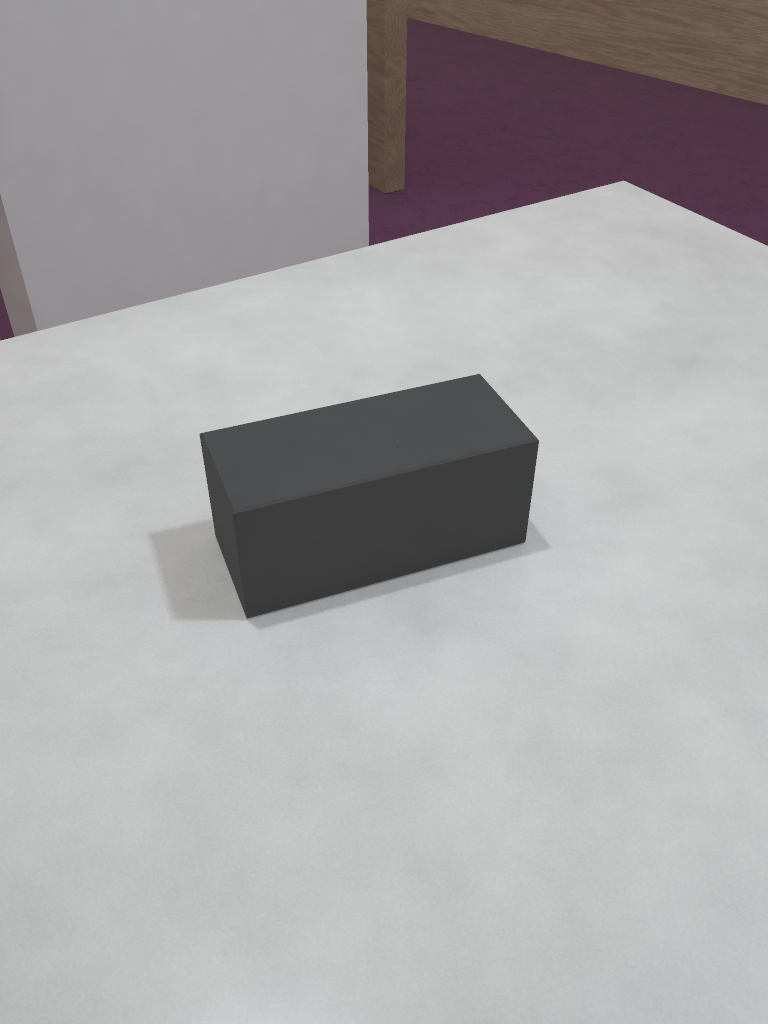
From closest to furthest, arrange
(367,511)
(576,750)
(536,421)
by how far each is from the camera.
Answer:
(576,750)
(367,511)
(536,421)

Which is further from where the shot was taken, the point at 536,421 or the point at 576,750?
the point at 536,421

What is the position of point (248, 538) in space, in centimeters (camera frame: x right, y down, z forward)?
(-4.2, 0.8, 28.5)

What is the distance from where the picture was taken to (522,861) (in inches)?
9.49

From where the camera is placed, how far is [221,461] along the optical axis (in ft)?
0.97

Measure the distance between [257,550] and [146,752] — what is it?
0.07 m

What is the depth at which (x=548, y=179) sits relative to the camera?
2340mm

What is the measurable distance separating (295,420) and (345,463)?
3.0 cm

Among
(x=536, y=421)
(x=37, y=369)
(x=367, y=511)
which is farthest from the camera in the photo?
(x=37, y=369)

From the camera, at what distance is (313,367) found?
0.43m

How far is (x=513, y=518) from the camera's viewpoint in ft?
1.07

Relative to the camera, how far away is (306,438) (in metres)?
0.31

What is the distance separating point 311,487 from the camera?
28.6cm

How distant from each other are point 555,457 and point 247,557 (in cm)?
14.8

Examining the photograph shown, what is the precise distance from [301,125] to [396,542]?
1.19 m

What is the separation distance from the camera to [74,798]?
0.26 meters

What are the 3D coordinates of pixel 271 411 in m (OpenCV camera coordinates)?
(-0.049, -0.044, 0.402)

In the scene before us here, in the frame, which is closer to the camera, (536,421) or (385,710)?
(385,710)

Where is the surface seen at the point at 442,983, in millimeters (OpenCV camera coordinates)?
(14, 112, 218)

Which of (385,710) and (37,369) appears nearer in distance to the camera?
(385,710)

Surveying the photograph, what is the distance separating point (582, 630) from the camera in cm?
30.4

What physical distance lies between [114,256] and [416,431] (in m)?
1.12

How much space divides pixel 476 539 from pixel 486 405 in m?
0.05
